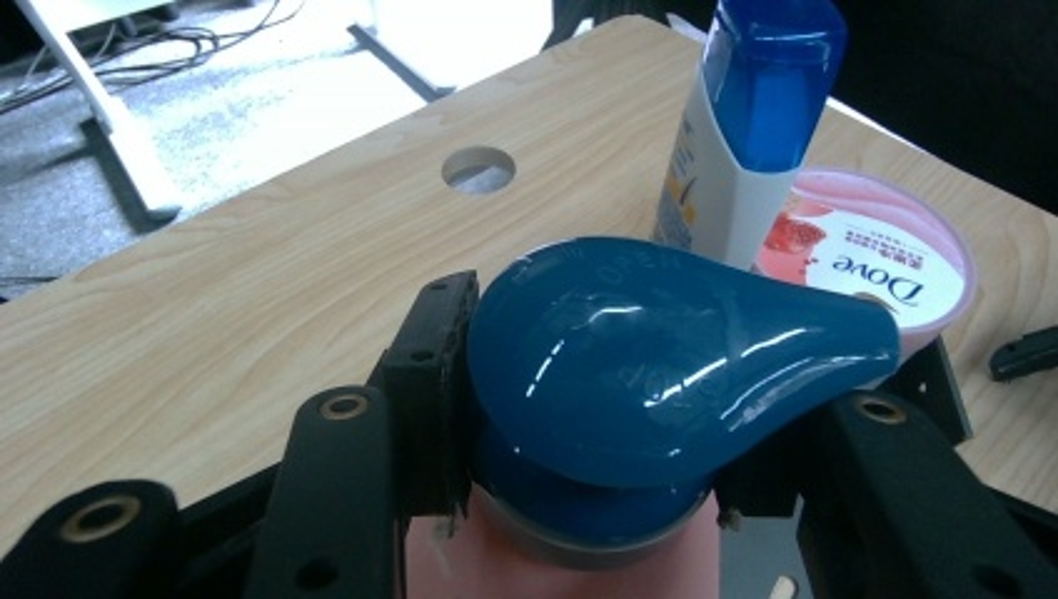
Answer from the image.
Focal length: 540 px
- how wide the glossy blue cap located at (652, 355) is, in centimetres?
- 3.3 centimetres
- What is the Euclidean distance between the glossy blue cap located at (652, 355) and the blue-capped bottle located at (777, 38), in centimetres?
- 12.6 centimetres
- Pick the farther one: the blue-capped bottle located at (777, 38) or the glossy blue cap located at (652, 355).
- The blue-capped bottle
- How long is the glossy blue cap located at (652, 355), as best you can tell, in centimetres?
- 4.7 centimetres
